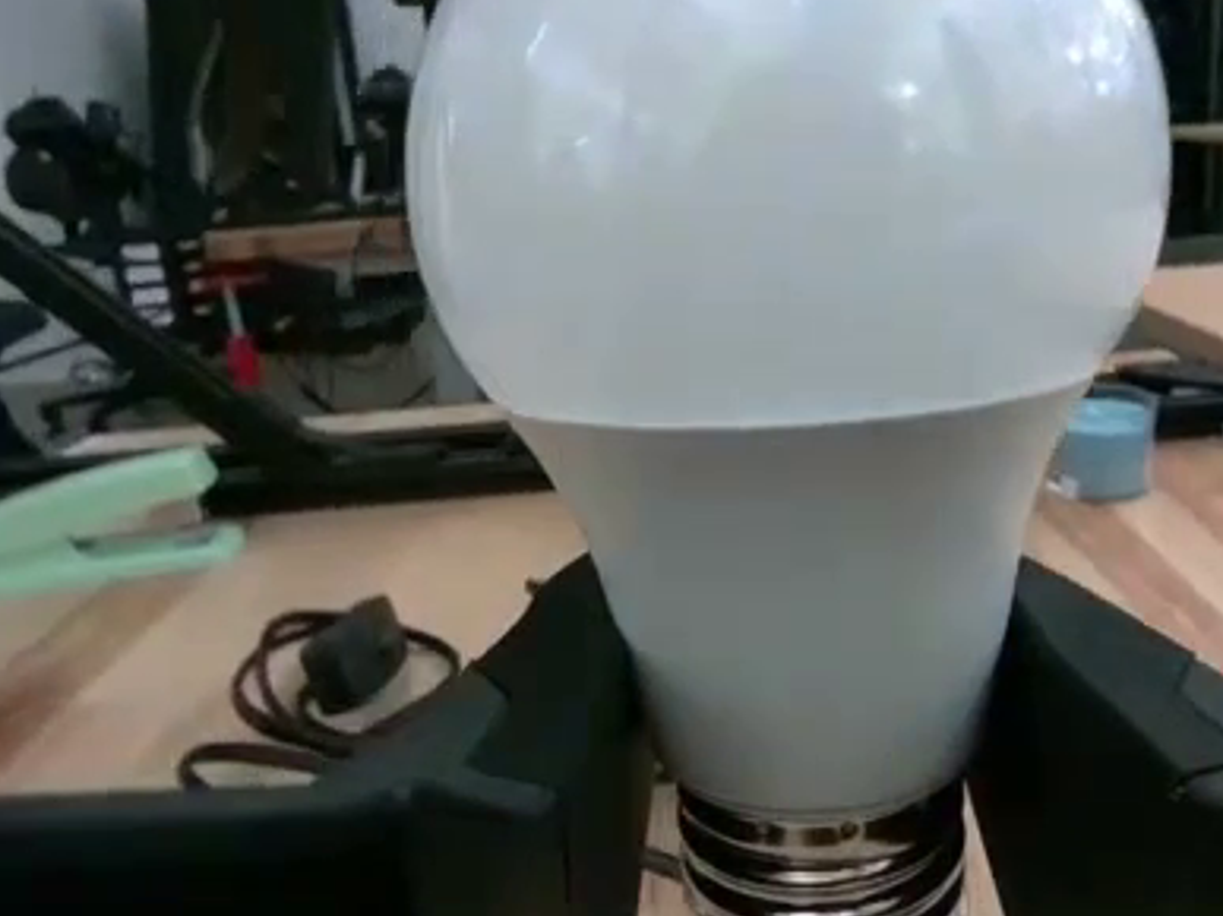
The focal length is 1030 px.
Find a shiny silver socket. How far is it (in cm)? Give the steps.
Location: (826, 898)
Edges: (687, 885), (962, 882)
Apparent size = √((962 - 687)² + (885 - 882)²) = 275 px
Actual size ≈ 2.4 cm
Depth = focal length · actual size / apparent size = 1030 · 2.4 / 275 = 9.0 cm
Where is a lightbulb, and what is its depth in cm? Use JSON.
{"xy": [791, 108], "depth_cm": 6.1}
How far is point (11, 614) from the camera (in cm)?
43.6
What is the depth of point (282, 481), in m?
0.528
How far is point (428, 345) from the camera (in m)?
2.178
